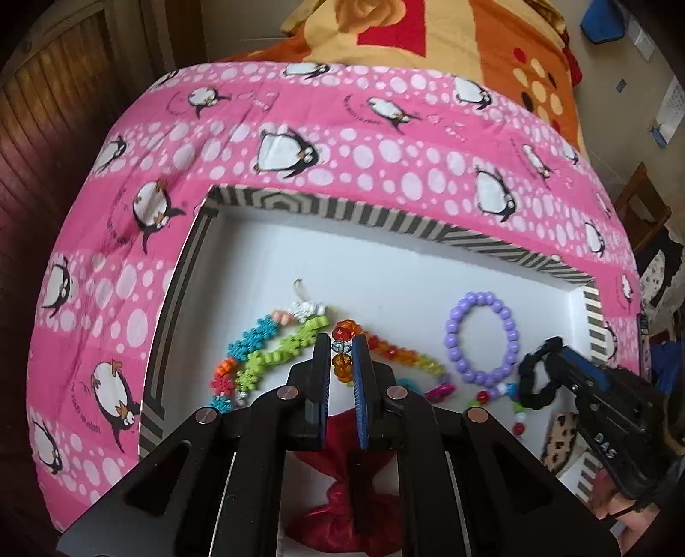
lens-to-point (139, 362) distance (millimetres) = 126
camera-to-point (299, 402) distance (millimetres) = 72
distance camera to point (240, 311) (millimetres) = 148
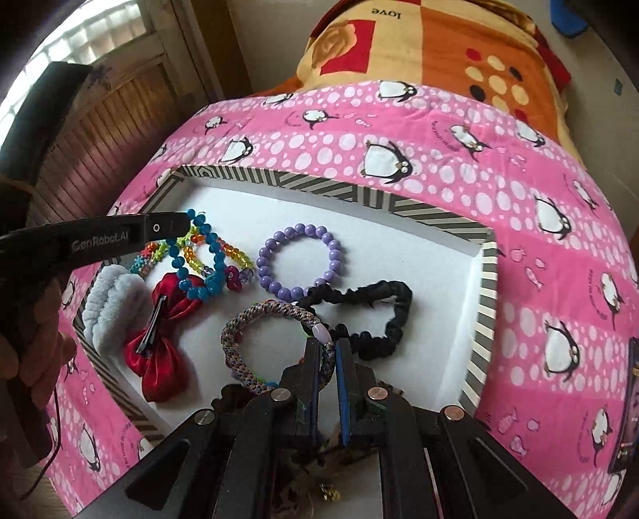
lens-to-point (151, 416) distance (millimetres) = 135
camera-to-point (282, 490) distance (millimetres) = 96
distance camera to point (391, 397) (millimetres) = 75
